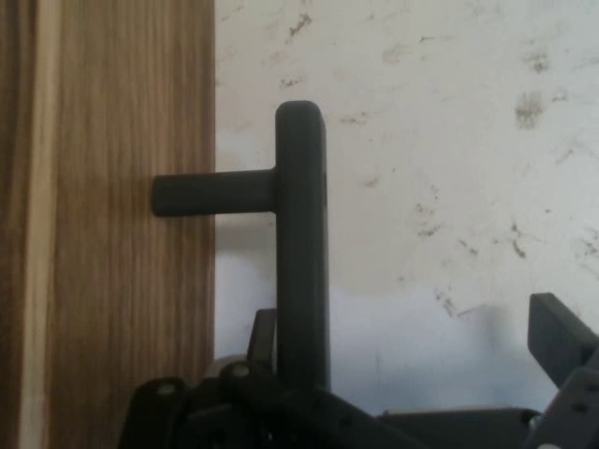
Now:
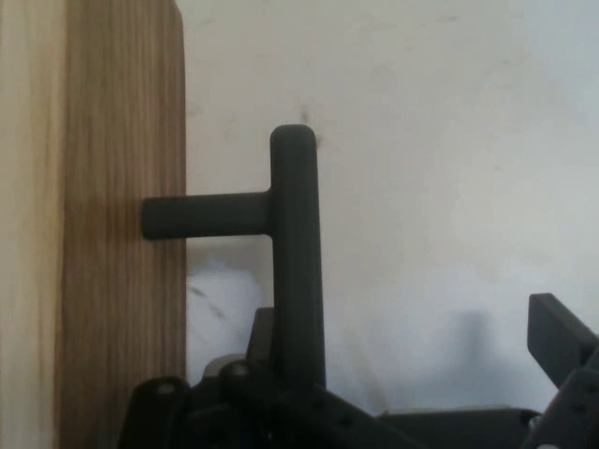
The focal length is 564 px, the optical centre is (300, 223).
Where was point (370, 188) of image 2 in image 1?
out of view
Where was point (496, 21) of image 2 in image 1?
out of view
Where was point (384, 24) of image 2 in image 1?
out of view
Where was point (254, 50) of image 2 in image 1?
out of view
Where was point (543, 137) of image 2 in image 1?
out of view
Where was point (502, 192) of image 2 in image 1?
out of view
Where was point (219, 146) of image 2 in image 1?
out of view
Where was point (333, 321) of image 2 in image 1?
out of view
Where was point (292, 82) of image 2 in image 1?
out of view
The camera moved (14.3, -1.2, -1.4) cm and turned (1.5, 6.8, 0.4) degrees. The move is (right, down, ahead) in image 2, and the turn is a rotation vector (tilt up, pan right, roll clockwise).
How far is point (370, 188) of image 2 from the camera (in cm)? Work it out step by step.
Same point in image 1: out of view, so can't triangulate
Depth by eye ~ 24.4 cm
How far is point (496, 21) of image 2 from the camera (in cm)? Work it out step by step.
Same point in image 1: out of view, so can't triangulate
Depth by eye ~ 24.9 cm
